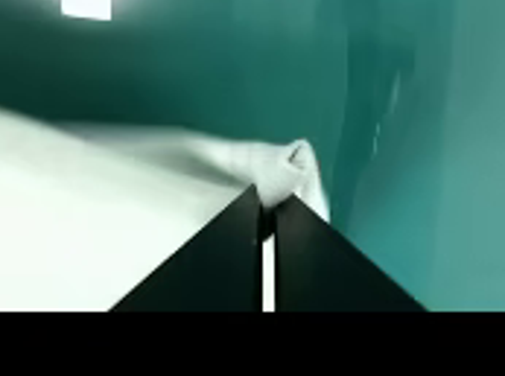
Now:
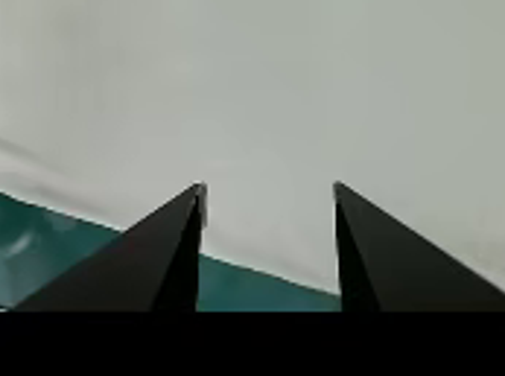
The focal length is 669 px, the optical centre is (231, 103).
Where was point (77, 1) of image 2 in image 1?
out of view
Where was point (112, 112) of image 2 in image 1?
out of view
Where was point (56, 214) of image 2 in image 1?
out of view
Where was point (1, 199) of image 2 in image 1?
out of view
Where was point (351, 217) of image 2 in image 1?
on the gripper
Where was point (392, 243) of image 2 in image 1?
on the gripper
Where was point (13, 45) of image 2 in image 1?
out of view
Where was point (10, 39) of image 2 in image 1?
out of view
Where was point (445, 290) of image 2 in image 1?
on the gripper
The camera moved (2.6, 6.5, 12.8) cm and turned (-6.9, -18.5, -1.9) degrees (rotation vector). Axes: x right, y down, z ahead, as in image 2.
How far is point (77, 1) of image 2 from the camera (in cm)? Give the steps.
Match in image 1: out of view, so can't triangulate
Estimated depth ≈ 37.2 cm
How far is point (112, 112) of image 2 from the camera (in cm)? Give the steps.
Match in image 1: out of view, so can't triangulate
Estimated depth ≈ 38.2 cm
